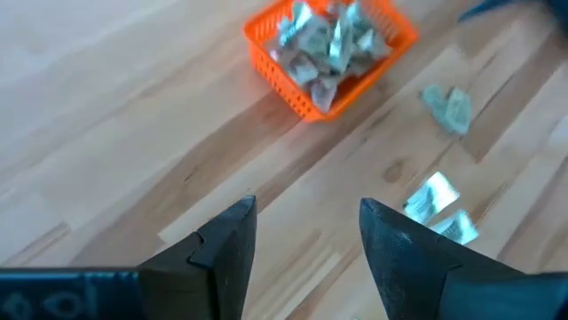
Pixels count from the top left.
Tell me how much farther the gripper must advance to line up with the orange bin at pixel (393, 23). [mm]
~242mm
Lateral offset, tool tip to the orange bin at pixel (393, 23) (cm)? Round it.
10cm right
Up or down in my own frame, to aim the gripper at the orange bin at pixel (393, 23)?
up
